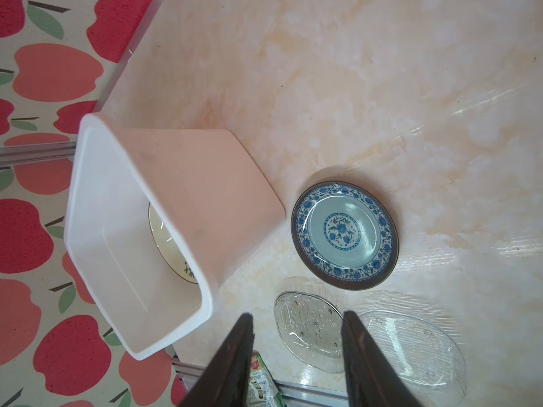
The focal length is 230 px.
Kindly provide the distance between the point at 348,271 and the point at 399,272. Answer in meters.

0.069

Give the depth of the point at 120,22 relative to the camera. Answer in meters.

0.447

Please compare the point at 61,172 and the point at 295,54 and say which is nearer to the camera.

point at 295,54

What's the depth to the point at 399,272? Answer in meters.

0.291

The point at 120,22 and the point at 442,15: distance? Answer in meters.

0.529

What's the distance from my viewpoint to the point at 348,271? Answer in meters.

0.330

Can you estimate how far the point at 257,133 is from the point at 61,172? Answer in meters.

0.739

